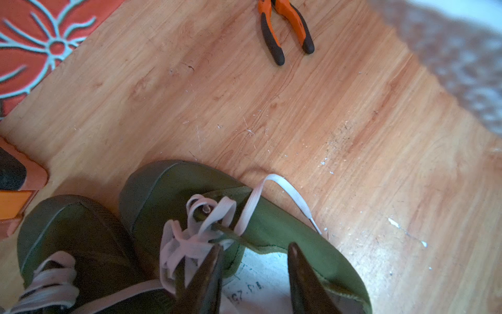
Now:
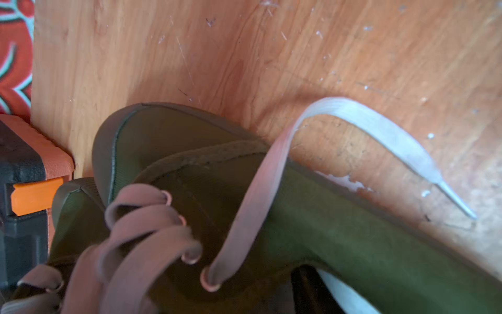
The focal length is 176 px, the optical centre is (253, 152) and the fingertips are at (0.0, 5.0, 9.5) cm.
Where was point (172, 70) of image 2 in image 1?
[188, 140]
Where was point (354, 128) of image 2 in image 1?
[280, 190]
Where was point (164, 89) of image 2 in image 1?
[177, 149]
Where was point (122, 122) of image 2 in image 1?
[168, 167]
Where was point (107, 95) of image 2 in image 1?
[122, 138]
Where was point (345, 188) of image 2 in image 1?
[283, 209]
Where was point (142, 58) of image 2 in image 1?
[167, 126]
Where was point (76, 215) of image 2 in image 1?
[73, 223]
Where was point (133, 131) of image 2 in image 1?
[177, 173]
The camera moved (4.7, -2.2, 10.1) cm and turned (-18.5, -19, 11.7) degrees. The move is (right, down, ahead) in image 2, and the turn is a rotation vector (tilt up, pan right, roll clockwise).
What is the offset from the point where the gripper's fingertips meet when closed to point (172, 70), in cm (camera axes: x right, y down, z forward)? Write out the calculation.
Match in image 1: (188, 140)
Lens distortion: small
Without the rotation = (188, 140) rotated by (18.5, 19, -11.7) degrees = (240, 90)
Shift in x = 240 - 172 = 68 px
Pixels from centre = 240 - 253 = -13 px
Depth = (focal length * move right - pixels from centre * move ahead) / shift = (176 * 4.7 - (-13) * 10.1) / 68 = (827.2 - (-131.3)) / 68 = 958.5 / 68 = 14.1 cm
Right of the camera: about -6.5 cm
Down from the camera: about -6.1 cm
Offset = (right, down, depth) - fingertips = (-6.5, -6.1, 14.1) - (0.0, 5.0, 9.5) = (-6.5, -11.1, 4.6) cm
Is that point where the fingertips would close? no
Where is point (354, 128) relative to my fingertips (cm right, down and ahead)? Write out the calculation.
Match in image 1: (280, 190)
Lens distortion: small
Without the rotation = (280, 190) rotated by (18.5, 19, -11.7) degrees = (347, 120)
Shift in y = 120 - 128 = -8 px, too small to triangulate
Depth: about 9.2 cm
Right of the camera = (x - centre x) * depth / focal length = (354 - 253) * 9.2 / 176 = 5.3 cm
Down from the camera = (y - centre y) * depth / focal length = (128 - 152) * 9.2 / 176 = -1.3 cm
Offset = (right, down, depth) - fingertips = (5.3, -1.3, 9.2) - (0.0, 5.0, 9.5) = (5.3, -6.3, -0.3) cm
Is that point where the fingertips would close? no
